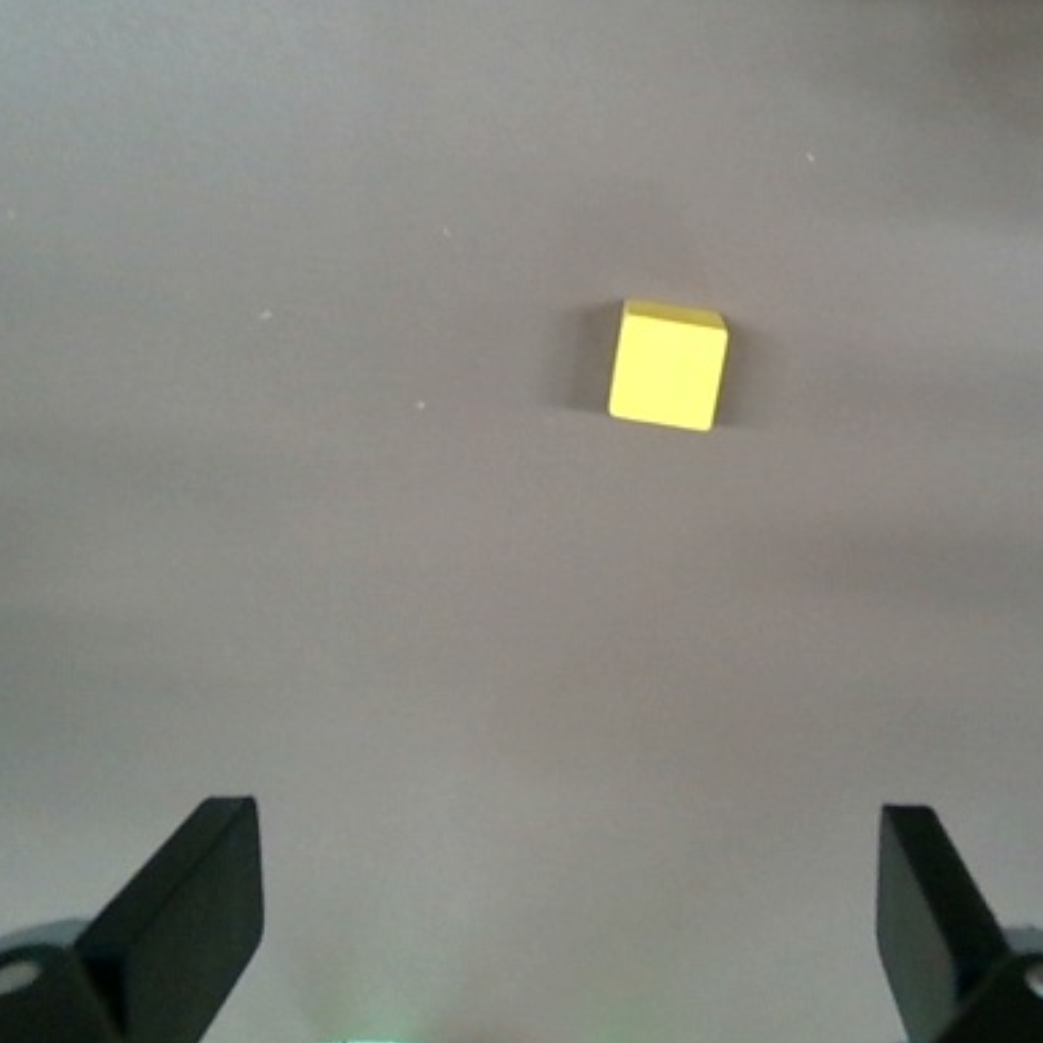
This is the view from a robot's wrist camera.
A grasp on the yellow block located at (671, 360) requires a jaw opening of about two inches.
